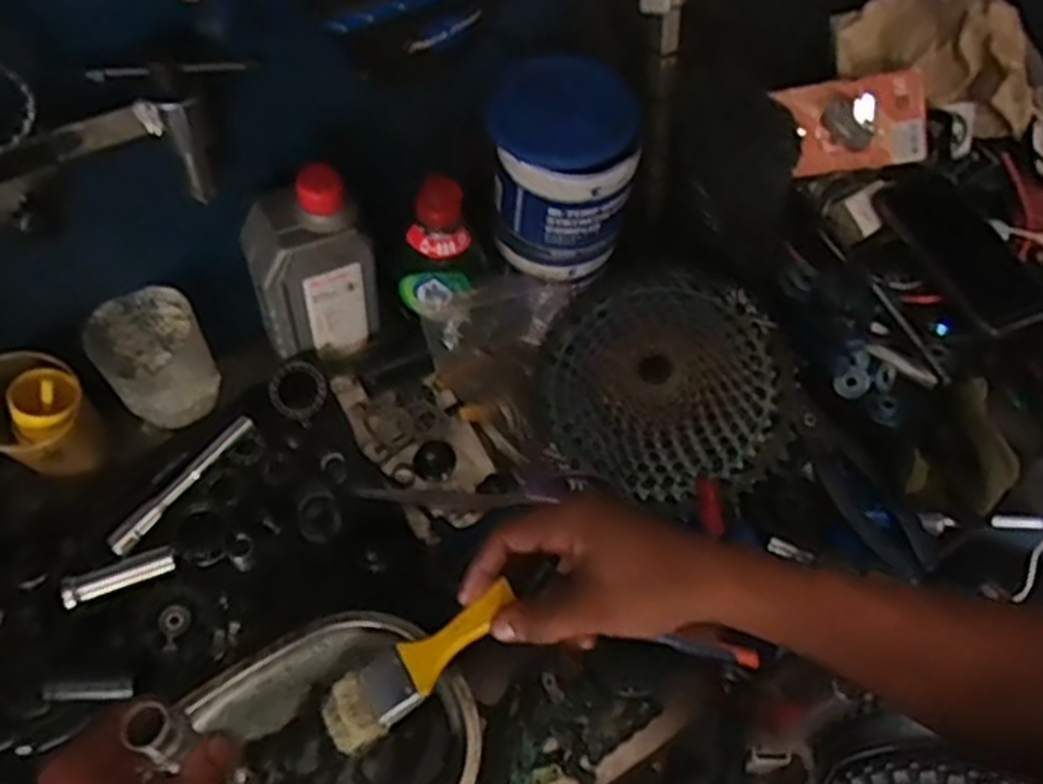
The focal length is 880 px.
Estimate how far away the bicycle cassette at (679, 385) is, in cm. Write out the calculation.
Edges: (541, 385), (783, 385)
Real span across the view ≈ 17.8 cm
Span in the image = 783 − 541 = 242 px
Depth = focal length × real span / span in the image = 880 × 17.8 / 242 = 64.7 cm
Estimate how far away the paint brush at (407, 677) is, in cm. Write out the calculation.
Edges: (327, 733), (513, 592)
Real span across the view ≈ 13.9 cm
Span in the image = √((513 − 327)² + (733 − 592)²) = 233 px
Depth = focal length × real span / span in the image = 880 × 13.9 / 233 = 52.5 cm
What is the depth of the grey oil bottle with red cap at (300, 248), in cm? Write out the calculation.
Edges: (301, 167), (354, 352)
Real span across the view ≈ 13.5 cm
Span in the image = √((354 − 301)² + (352 − 167)²) = 192 px
Depth = focal length × real span / span in the image = 880 × 13.5 / 192 = 61.9 cm
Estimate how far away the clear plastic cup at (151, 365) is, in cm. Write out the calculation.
Edges: (122, 295), (178, 429)
Real span across the view ≈ 10.4 cm
Span in the image = √((178 − 122)² + (429 − 295)²) = 145 px
Depth = focal length × real span / span in the image = 880 × 10.4 / 145 = 63.1 cm
